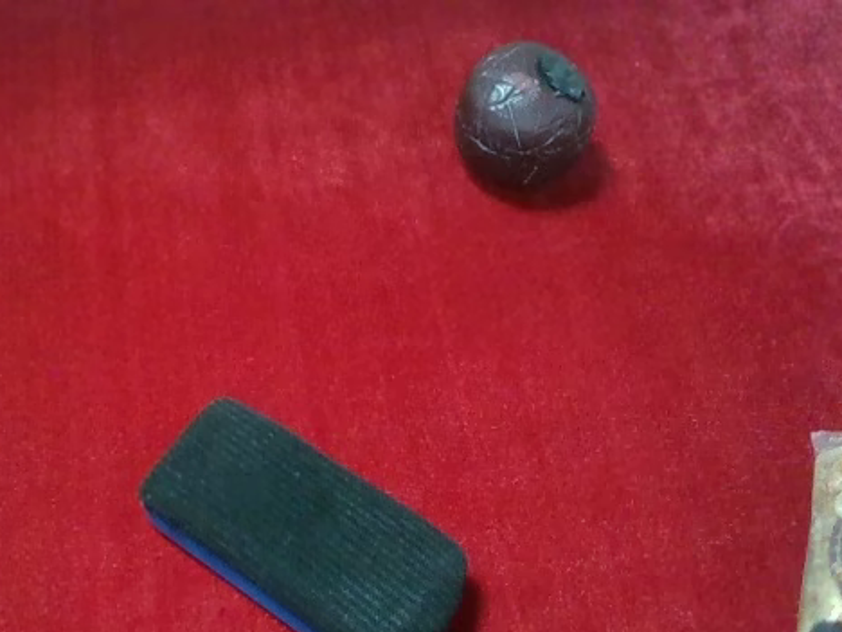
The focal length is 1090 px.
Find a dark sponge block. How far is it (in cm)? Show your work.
Pixel: (306, 537)
Edges: (259, 603), (354, 474)
Apparent size = √((354 − 259)² + (603 − 474)²) = 160 px
Real size ≈ 5.5 cm
Distance = focal length × real size ÷ apparent size = 1090 × 5.5 ÷ 160 = 37.5 cm
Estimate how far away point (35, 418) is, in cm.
43.4
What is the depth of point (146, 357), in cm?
45.0
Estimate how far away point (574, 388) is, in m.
0.439
